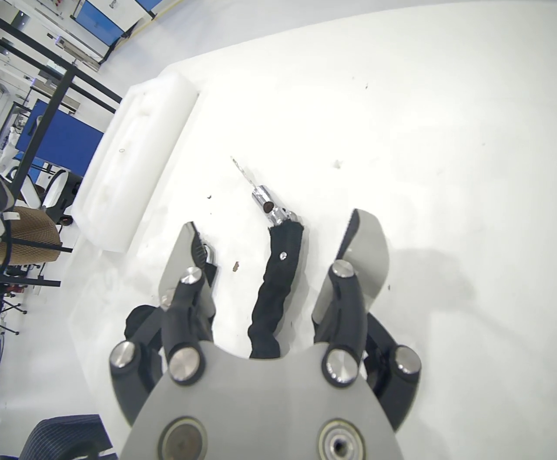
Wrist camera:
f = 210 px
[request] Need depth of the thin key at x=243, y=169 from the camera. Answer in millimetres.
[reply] 245mm
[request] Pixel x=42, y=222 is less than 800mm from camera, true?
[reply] No
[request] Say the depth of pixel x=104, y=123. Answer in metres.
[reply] 2.55m
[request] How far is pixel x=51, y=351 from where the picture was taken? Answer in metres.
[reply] 1.94m
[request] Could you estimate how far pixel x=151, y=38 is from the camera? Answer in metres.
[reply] 2.84m
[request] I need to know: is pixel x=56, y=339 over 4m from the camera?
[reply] No
